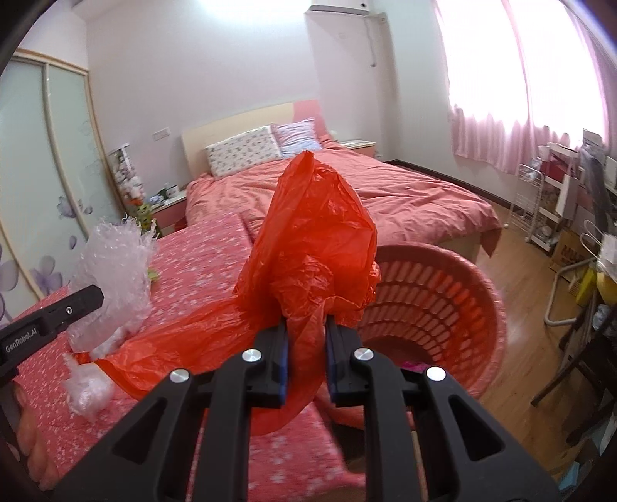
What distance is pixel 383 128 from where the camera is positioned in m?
2.734

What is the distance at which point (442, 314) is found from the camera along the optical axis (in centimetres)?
35.0

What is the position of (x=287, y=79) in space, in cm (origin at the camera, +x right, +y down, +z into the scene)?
(-20.8, -184.9, 204.6)

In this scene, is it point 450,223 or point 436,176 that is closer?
point 450,223

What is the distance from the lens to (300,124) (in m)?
2.215

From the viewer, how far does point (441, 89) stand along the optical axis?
1.798 metres

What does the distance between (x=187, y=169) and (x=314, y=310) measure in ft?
8.309

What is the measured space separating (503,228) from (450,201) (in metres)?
1.065

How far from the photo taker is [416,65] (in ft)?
6.216

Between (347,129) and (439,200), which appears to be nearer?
(439,200)

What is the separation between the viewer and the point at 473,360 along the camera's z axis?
235 mm

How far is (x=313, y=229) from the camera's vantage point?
11.7cm

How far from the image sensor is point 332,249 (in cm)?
11.5

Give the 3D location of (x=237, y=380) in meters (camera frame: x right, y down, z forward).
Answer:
(-0.022, 0.039, 0.064)

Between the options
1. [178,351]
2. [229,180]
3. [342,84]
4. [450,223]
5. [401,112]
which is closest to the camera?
[178,351]

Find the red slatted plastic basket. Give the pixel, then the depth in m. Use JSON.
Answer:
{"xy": [444, 286], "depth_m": 0.336}

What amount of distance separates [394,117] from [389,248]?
3.117 meters

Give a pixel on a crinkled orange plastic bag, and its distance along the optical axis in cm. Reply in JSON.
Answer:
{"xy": [316, 239], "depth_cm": 11.6}

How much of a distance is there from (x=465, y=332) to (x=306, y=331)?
31.8 centimetres
